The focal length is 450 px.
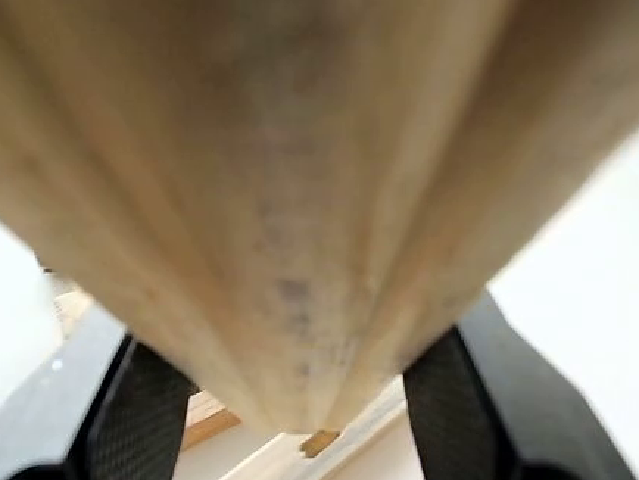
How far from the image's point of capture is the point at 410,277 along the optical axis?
0.200ft

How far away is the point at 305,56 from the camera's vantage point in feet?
0.134

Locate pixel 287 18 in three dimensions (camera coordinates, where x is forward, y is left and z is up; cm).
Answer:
(3.9, 0.3, 2.0)

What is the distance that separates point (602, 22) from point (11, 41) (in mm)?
55

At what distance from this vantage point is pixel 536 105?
4.5cm

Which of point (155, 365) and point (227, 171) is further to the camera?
point (155, 365)

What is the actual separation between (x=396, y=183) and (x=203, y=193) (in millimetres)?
21

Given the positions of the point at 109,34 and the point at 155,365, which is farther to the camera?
the point at 155,365

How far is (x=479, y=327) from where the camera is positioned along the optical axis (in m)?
0.069

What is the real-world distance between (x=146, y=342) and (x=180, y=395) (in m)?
0.017

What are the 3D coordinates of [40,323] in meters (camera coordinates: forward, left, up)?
(0.330, 0.207, -0.062)

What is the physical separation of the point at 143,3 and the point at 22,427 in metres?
0.052

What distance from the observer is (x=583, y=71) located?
43 mm

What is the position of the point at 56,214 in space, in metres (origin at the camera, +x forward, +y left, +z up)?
(0.050, 0.030, 0.003)

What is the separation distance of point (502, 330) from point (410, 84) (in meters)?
0.043

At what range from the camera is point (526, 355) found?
6.5 cm

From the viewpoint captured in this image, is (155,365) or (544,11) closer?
(544,11)

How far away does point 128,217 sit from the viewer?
0.169 feet

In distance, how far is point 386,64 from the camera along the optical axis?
0.042m

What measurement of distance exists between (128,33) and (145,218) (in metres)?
0.020

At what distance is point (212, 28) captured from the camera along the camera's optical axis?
0.040 meters
